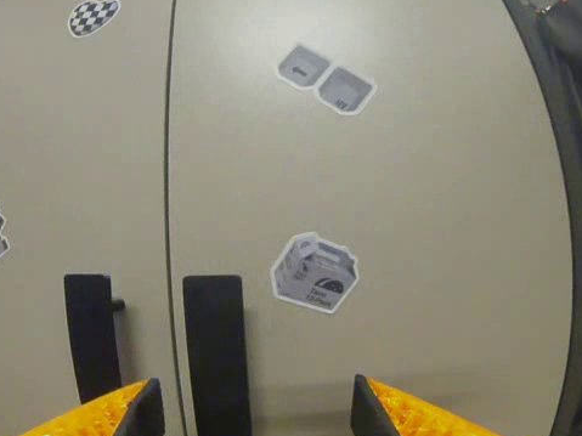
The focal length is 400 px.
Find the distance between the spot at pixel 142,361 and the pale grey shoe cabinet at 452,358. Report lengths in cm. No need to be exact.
19 cm.
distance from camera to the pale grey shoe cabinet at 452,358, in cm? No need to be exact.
20 cm.
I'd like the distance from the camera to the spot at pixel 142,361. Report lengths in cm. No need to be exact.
22 cm.
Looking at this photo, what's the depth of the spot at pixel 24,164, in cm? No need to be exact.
24 cm.
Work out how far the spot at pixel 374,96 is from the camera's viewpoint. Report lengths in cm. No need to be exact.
22 cm.
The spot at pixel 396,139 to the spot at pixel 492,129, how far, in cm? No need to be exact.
7 cm.
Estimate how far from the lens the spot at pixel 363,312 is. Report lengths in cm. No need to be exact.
21 cm.
